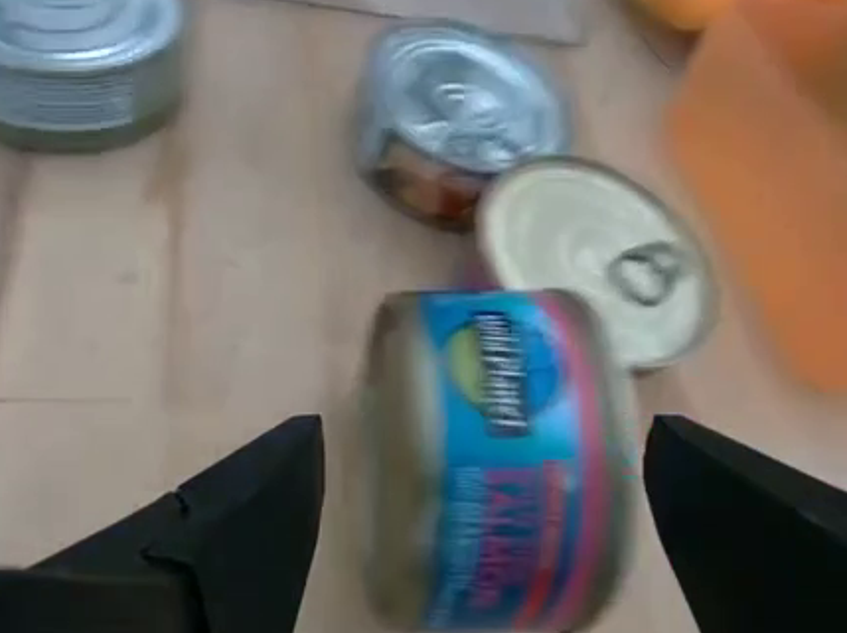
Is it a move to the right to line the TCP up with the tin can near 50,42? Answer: no
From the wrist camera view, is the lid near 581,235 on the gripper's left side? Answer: no
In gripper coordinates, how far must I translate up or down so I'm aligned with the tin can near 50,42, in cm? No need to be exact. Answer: up: 7 centimeters
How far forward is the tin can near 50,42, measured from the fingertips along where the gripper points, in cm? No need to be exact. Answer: 12 centimeters
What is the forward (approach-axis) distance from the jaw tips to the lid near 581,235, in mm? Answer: 114 millimeters
